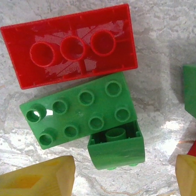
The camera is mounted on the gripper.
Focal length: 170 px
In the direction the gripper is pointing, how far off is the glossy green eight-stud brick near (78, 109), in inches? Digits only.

0.7

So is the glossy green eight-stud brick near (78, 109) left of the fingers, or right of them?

left

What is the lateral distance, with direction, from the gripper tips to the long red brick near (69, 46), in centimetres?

left by 3.0

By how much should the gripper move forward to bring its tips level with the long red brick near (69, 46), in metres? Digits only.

0.023

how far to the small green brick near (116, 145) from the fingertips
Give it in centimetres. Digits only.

1.2

